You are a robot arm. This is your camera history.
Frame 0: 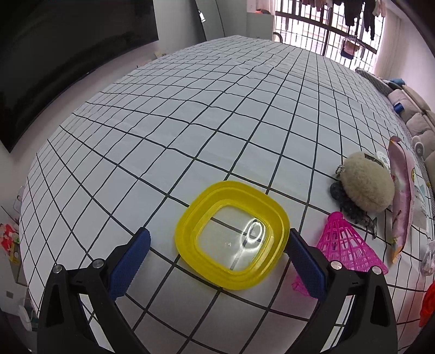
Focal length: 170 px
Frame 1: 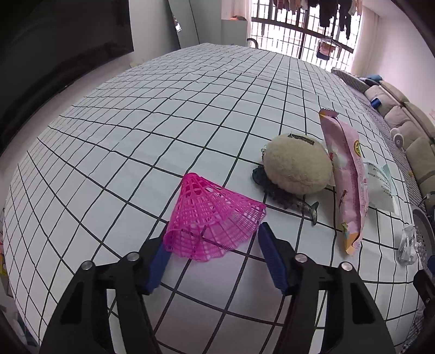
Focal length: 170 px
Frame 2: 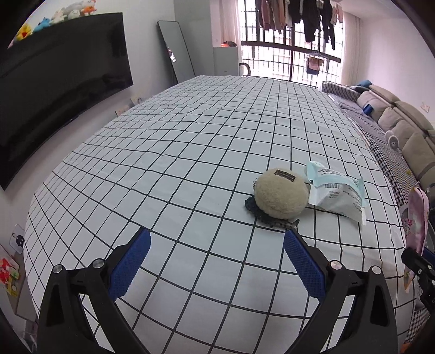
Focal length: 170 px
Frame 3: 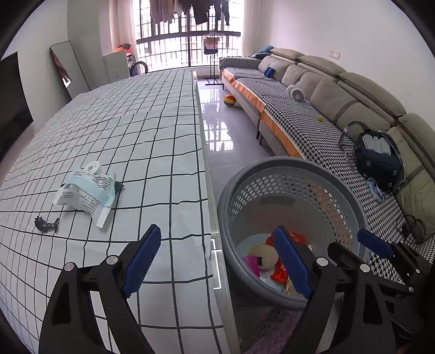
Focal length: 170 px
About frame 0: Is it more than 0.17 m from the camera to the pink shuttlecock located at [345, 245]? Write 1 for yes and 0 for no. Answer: 0
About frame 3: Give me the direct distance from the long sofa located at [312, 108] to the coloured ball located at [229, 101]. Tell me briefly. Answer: Close to 1.189 m.
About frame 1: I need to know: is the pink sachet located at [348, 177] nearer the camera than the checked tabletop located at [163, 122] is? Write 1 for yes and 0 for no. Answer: 1
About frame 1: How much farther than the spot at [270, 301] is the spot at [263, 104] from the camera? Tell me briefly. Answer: by 0.159 m
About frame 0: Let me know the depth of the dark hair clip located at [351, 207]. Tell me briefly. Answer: Its depth is about 0.117 m.
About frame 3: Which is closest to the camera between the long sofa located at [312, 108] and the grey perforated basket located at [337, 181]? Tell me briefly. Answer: The closer one is the grey perforated basket.
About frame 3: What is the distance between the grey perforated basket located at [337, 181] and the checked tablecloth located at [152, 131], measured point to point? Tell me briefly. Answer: roughly 0.381 m
